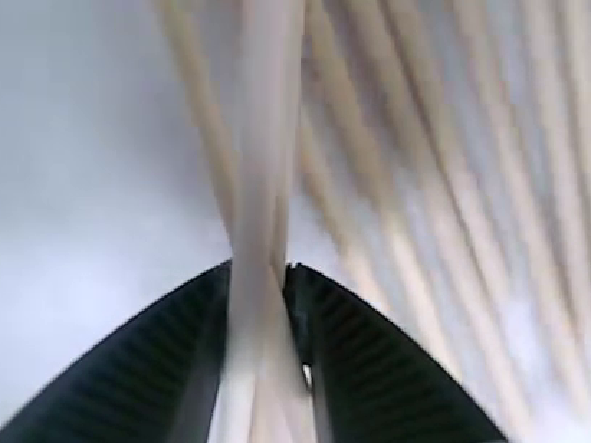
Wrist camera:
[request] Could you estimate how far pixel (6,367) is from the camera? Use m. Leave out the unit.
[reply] 0.145
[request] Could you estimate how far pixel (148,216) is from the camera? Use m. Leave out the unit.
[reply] 0.134
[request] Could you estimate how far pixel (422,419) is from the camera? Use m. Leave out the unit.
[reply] 0.090
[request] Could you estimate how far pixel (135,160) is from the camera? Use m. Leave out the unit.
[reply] 0.129
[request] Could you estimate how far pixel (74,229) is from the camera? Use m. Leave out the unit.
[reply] 0.134
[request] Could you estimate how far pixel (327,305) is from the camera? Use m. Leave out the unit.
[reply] 0.117
